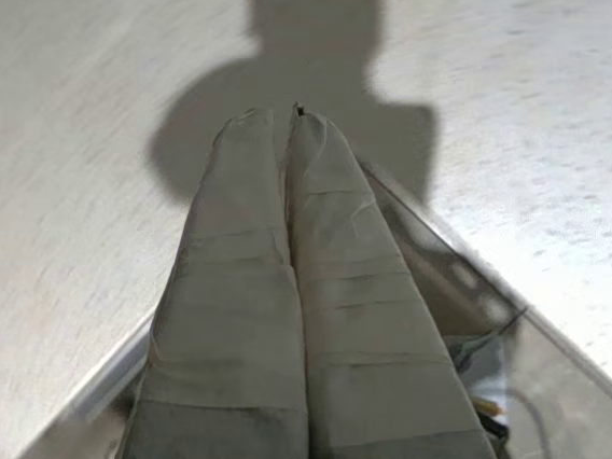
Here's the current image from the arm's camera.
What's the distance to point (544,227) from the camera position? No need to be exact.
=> approximately 38 cm
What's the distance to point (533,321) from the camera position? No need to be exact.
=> approximately 38 cm
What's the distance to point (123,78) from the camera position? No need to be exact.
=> approximately 39 cm
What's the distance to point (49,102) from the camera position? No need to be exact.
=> approximately 40 cm
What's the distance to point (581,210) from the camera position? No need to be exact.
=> approximately 38 cm
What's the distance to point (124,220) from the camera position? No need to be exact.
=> approximately 40 cm
